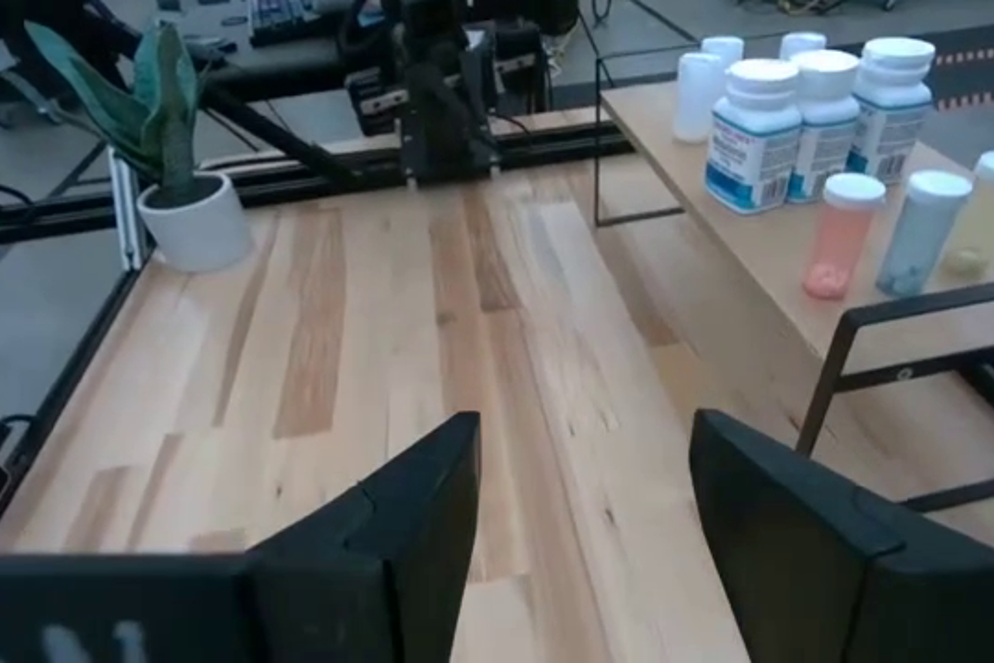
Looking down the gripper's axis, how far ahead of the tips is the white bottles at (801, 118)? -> about 30 cm
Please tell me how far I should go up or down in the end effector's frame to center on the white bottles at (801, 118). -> 5 cm up
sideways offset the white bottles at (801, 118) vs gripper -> 16 cm right
